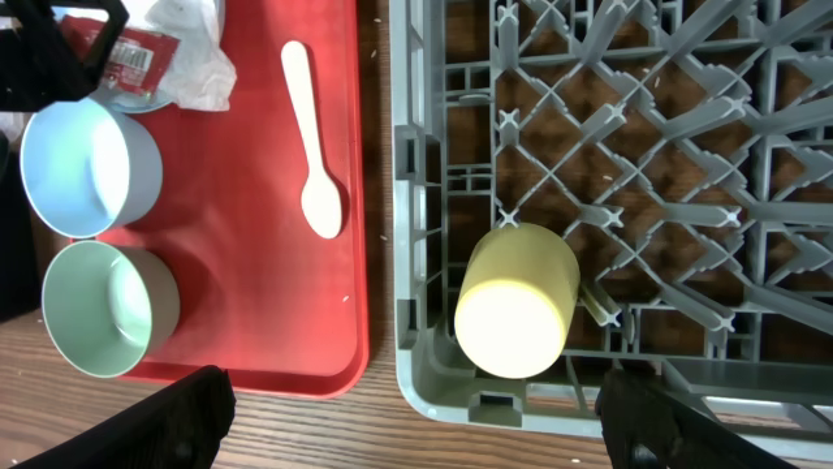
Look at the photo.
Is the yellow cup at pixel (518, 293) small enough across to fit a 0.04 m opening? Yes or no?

no

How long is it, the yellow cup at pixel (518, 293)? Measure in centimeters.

8.4

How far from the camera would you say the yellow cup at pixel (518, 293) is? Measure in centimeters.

19.8

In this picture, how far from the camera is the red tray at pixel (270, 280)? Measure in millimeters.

365

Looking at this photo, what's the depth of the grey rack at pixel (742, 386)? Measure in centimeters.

24.5

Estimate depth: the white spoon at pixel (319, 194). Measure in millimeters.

338

